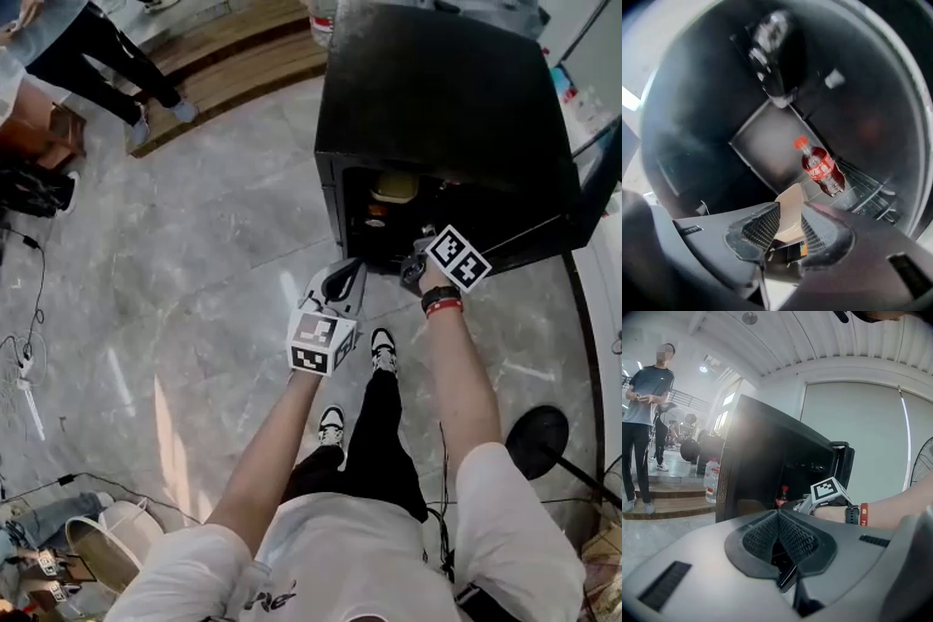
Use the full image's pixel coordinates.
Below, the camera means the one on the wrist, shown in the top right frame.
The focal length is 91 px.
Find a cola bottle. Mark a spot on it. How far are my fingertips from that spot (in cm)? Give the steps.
Where the fingertips would meet: at (782, 199), depth ≈ 10.7 cm
Cola bottle: at (821, 167), depth ≈ 17.8 cm
Forward = object depth - fingertip depth = 17.8 - 10.7 = 7.1 cm
Right of the fingertips ≈ 7.3 cm
Down from the fingertips ≈ -3.0 cm
Total distance = √(forward² + right² + down²) = √(7.1² + 7.3² + (-3.0)²) = 10.6 cm
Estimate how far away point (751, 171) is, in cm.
40.6
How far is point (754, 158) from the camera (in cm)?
39.8
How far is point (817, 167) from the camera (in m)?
0.179
